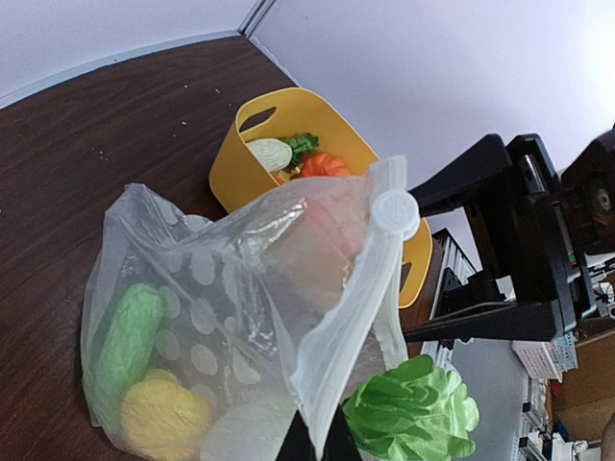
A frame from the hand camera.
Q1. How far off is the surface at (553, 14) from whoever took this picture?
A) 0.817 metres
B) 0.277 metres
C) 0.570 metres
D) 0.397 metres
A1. D

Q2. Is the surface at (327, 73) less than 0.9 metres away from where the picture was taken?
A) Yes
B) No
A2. A

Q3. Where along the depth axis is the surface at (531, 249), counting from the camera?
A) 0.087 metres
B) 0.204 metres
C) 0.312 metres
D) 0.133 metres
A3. D

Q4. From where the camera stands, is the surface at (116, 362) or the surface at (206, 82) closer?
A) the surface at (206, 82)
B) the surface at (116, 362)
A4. B

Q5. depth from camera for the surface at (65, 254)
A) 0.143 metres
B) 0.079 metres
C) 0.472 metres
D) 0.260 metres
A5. D

